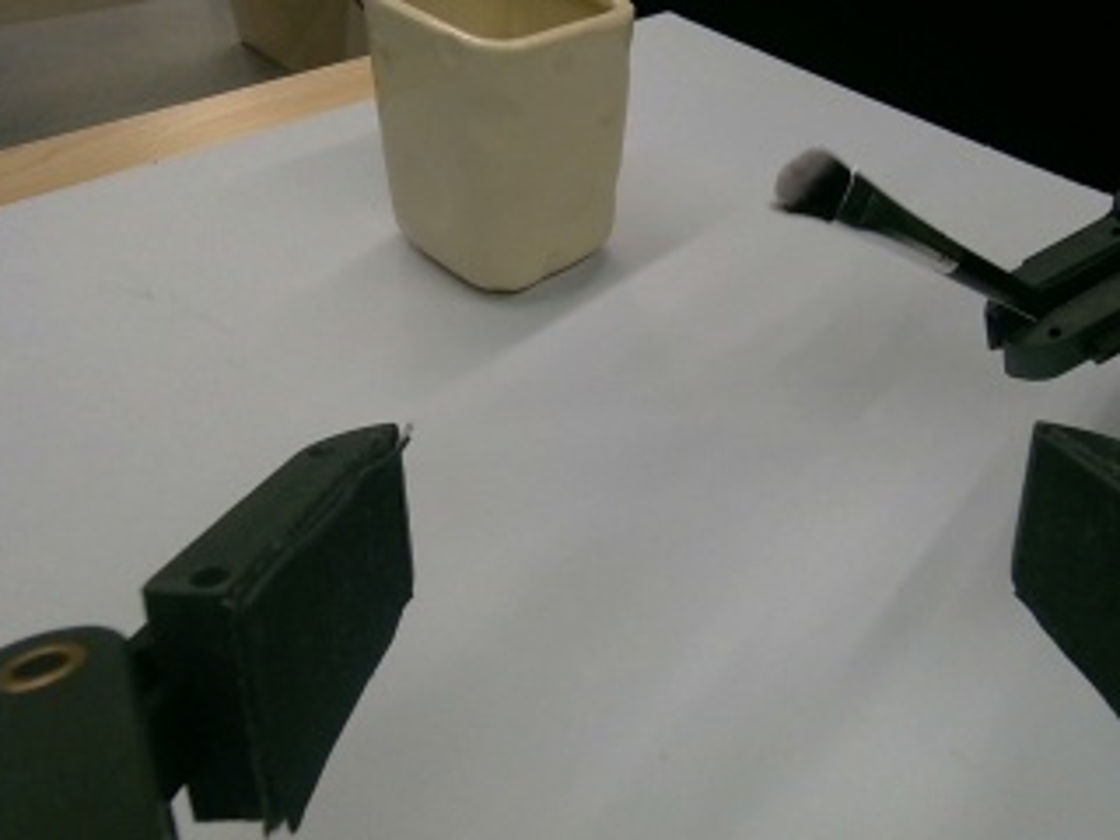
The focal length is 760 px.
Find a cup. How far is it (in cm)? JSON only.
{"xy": [502, 71], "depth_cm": 25.1}
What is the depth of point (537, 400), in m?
0.286
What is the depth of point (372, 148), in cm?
40.4
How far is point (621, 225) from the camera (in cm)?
37.6
